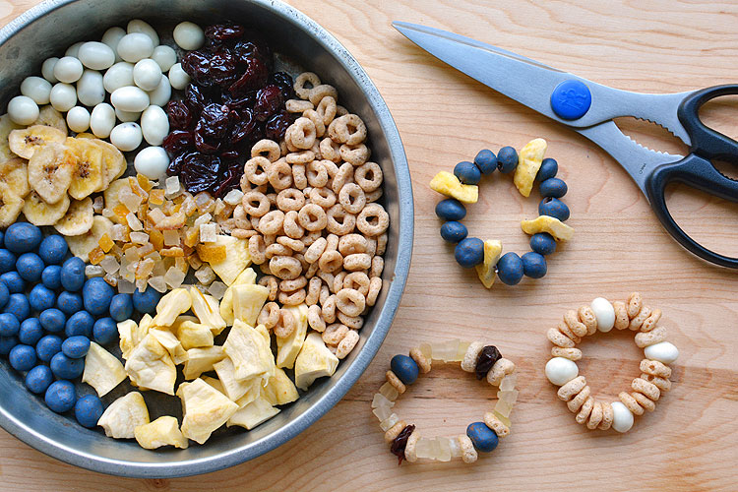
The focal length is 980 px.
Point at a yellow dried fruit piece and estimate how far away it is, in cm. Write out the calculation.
Position in the image: (528, 165)
Opposite edges: (521, 194), (537, 139)
Apparent size = sqrt((537 - 521)**2 + (194 - 139)**2) = 57 px
Physical size ~ 2.5 cm
Depth = focal length * physical size / apparent size = 980 * 2.5 / 57 = 43.0 cm
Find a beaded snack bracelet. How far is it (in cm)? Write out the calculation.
Position in the image: (475, 430)
Opposite edges: (382, 428), (515, 373)
Apparent size = sqrt((515 - 382)**2 + (428 - 373)**2) = 144 px
Physical size ~ 6.3 cm
Depth = focal length * physical size / apparent size = 980 * 6.3 / 144 = 42.9 cm
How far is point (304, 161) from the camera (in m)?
0.429
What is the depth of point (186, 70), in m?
0.435
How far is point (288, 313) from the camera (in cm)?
42.4
